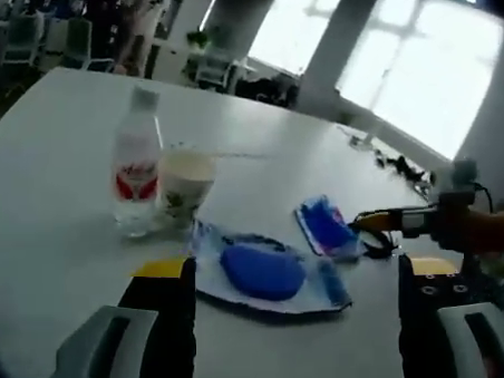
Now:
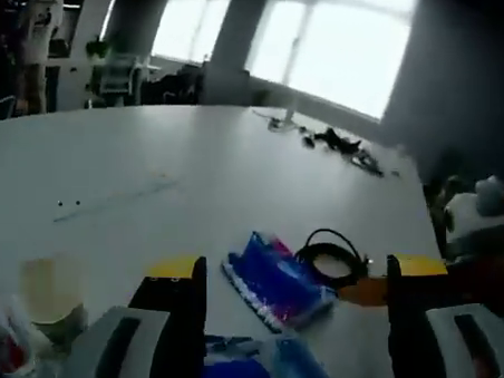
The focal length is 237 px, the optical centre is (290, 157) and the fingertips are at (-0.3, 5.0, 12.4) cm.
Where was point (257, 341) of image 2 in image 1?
[305, 254]
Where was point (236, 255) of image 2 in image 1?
[306, 207]
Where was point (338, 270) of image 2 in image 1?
[374, 242]
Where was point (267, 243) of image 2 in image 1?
[329, 207]
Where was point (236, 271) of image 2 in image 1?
[304, 217]
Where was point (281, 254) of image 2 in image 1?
[337, 216]
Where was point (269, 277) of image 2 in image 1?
[325, 223]
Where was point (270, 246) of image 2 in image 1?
[331, 209]
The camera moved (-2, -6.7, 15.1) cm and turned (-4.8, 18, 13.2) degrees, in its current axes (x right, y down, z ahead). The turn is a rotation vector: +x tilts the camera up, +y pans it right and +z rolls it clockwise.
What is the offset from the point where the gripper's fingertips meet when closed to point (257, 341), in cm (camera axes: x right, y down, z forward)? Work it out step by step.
Match in image 1: (305, 254)
Lens distortion: too large to triangulate
Depth by eye ≈ 18.8 cm
Right of the camera ≈ -3.5 cm
Down from the camera ≈ 18.9 cm
Offset = (right, down, depth) - fingertips = (-3.5, 18.9, 18.8) - (-0.3, 5.0, 12.4) = (-3.2, 13.9, 6.4) cm
If I closed now, would that point be between the fingertips? no
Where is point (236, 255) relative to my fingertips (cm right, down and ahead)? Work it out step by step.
Match in image 1: (306, 207)
Lens distortion: too large to triangulate
Depth by eye ≈ 29.4 cm
Right of the camera ≈ -7.3 cm
Down from the camera ≈ 13.2 cm
Offset = (right, down, depth) - fingertips = (-7.3, 13.2, 29.4) - (-0.3, 5.0, 12.4) = (-7.0, 8.2, 17.0) cm
If I closed now, would that point be between the fingertips? no
